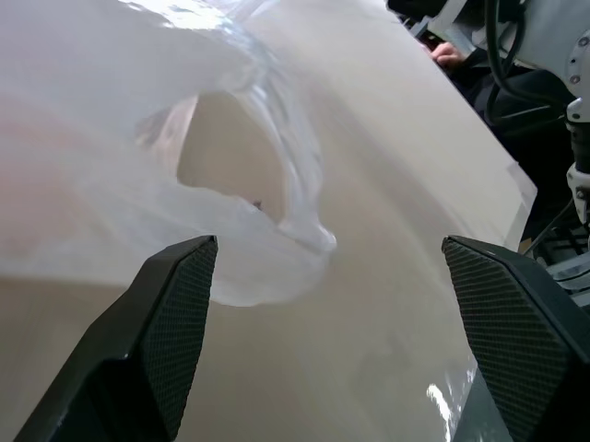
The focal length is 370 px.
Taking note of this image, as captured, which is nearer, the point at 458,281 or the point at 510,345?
the point at 510,345

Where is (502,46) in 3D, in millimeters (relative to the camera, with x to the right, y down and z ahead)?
(138, -117, 239)

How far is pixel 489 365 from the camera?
0.260ft

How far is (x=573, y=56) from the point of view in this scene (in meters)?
0.230

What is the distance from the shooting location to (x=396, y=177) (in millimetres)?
276

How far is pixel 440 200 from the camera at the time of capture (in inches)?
11.72

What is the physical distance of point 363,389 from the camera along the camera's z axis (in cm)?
15.3

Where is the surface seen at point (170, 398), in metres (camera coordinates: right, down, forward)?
(-0.024, 0.033, 0.068)

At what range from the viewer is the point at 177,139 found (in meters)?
0.157

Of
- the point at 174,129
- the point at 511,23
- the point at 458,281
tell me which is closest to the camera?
the point at 458,281

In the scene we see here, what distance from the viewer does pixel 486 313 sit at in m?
0.080

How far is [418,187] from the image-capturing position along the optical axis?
0.941 ft

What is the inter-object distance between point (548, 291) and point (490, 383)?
2.5 cm

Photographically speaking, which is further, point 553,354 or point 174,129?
point 174,129

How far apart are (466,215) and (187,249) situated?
285 mm

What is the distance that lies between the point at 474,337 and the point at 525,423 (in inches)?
0.90

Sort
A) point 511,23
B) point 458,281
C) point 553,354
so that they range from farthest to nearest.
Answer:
point 511,23 > point 458,281 > point 553,354

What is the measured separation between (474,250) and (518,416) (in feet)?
0.121

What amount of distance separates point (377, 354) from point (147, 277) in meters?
0.126

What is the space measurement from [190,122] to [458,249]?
0.124m

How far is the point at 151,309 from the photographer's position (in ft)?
0.210

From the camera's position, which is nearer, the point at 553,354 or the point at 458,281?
the point at 553,354

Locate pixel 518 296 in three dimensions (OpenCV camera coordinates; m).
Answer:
(0.043, 0.014, 0.069)
